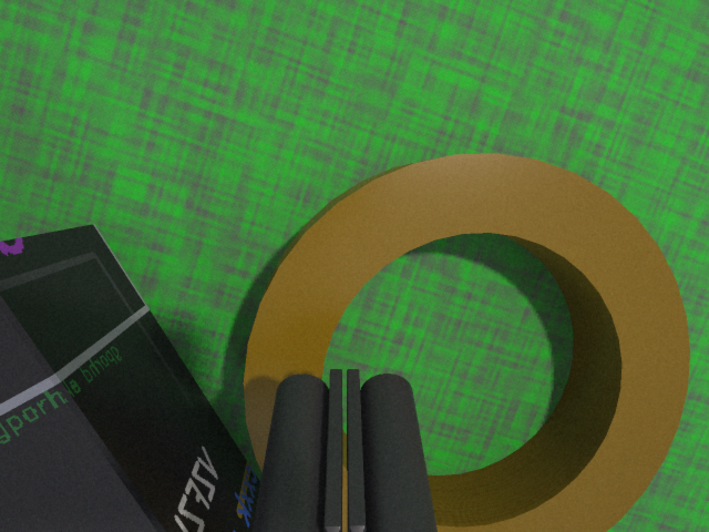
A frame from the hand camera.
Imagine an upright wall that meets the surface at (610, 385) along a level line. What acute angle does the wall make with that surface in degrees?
around 0°
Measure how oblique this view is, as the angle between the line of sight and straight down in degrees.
around 10°
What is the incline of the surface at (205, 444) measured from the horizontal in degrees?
around 90°
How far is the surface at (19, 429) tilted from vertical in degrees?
around 90°
